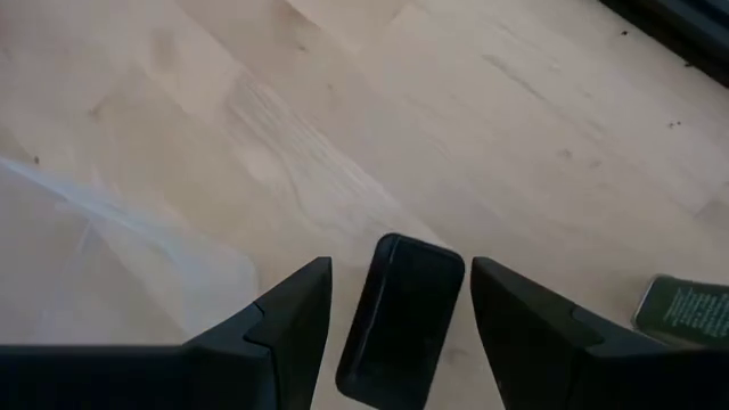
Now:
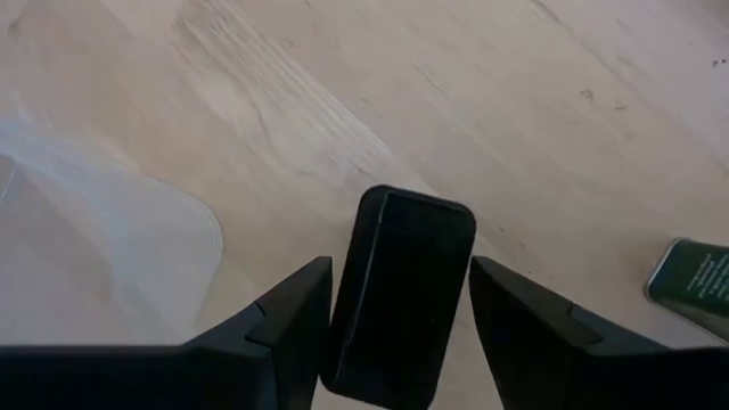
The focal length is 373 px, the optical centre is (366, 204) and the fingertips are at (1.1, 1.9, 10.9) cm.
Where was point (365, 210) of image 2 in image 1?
[379, 254]
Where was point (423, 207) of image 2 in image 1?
[424, 253]
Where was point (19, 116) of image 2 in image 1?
[95, 183]
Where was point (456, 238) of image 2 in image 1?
[449, 278]
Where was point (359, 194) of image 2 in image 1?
[375, 241]
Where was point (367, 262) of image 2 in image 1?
[378, 295]
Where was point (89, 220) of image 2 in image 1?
[147, 268]
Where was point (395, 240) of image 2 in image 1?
[402, 278]
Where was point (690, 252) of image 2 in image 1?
[667, 287]
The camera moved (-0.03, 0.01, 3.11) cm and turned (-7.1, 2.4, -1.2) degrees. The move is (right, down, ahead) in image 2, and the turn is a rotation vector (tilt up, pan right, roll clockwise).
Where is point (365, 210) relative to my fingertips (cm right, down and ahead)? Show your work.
Match in image 1: (379, 254)
Lens distortion: small
Corrected for the turn = (379, 254) rotated by (7.1, -2.4, 1.2) degrees = (363, 208)
Parallax in x = 363 - 365 = -2 px, too small to triangulate
Depth: about 10.5 cm
Right of the camera = (x - centre x) * depth / focal length = (365 - 366) * 10.5 / 373 = 0.0 cm
Down from the camera = (y - centre y) * depth / focal length = (210 - 204) * 10.5 / 373 = 0.2 cm
From the fingertips = (right, down, depth) - fingertips = (0.0, 0.2, 10.5) - (1.1, 1.9, 10.9) = (-1.1, -1.7, -0.4) cm
Between the fingers? maybe
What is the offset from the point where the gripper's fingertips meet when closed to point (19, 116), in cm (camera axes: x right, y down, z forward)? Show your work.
Match in image 1: (95, 183)
Lens distortion: small
Corrected for the turn = (95, 183) rotated by (7.1, -2.4, 1.2) degrees = (67, 128)
Parallax in x = 67 - 19 = 48 px
Pixels from centre = 67 - 366 = -299 px
Depth = (focal length * move right - pixels from centre * move ahead) / parallax = (373 * (-0.03) - (-299) * 3.11) / 48 = (-11.19 - (-929.89)) / 48 = 918.7 / 48 = 19.1 cm
Right of the camera: about -18.0 cm
Down from the camera: about -4.5 cm
From the fingertips = (right, down, depth) - fingertips = (-18.0, -4.5, 19.1) - (1.1, 1.9, 10.9) = (-19.1, -6.4, 8.2) cm
Between the fingers? no
